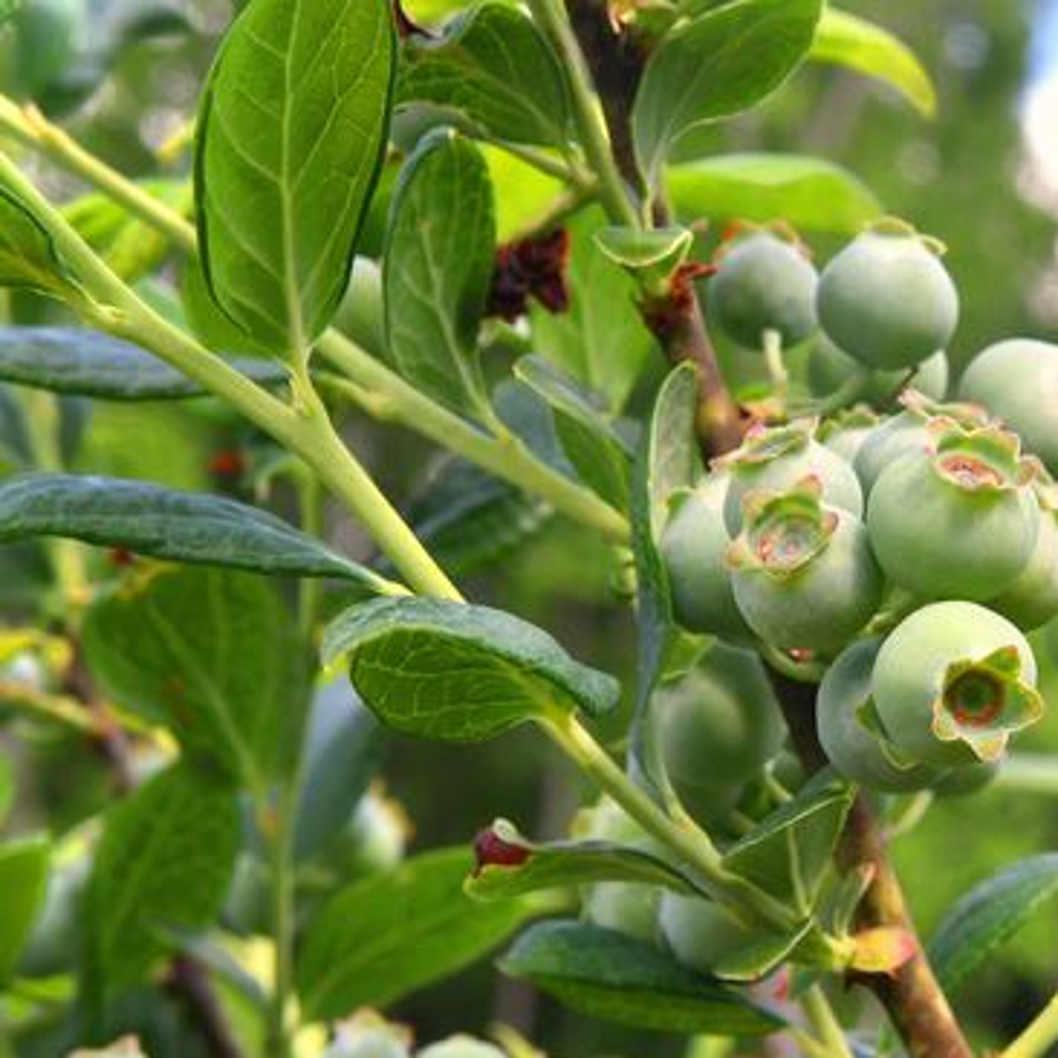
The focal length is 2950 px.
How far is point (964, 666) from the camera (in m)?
0.21
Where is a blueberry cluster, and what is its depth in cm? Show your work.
Location: (912, 515)
Edges: (779, 232), (1016, 729)
Apparent size = √((1016 − 779)² + (729 − 232)²) = 551 px
True size ≈ 4.1 cm
Depth = focal length × true size / apparent size = 2950 × 4.1 / 551 = 22.0 cm
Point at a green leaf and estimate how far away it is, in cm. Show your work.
Location: (458, 669)
Edges: (325, 646), (617, 698)
Apparent size = √((617 − 325)² + (698 − 646)²) = 297 px
True size ≈ 2.1 cm
Depth = focal length × true size / apparent size = 2950 × 2.1 / 297 = 20.9 cm
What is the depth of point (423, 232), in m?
0.24
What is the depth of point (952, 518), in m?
0.21
